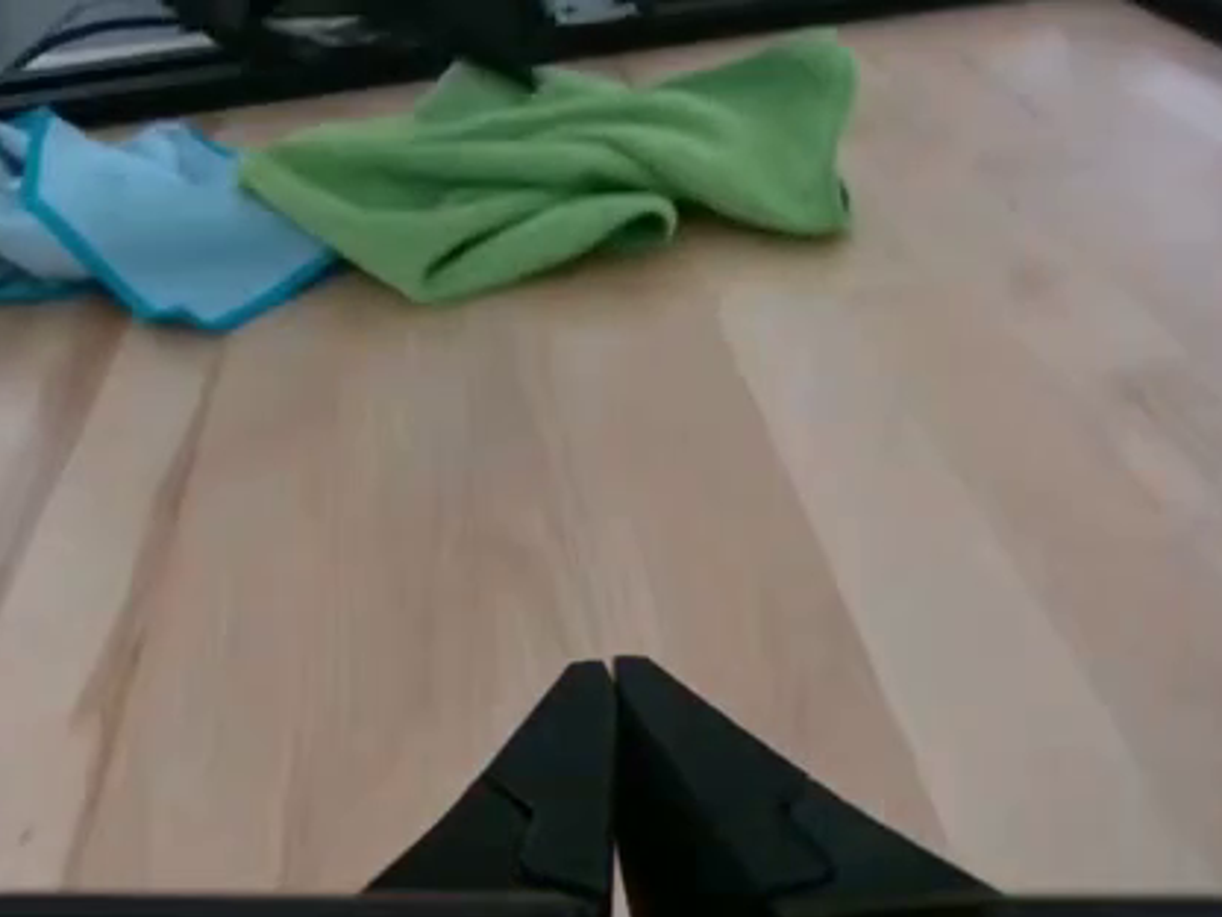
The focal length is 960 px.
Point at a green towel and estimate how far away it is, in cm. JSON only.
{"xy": [465, 192], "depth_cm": 39.0}
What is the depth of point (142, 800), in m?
0.224
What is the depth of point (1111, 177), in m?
0.395
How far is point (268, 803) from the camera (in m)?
0.220
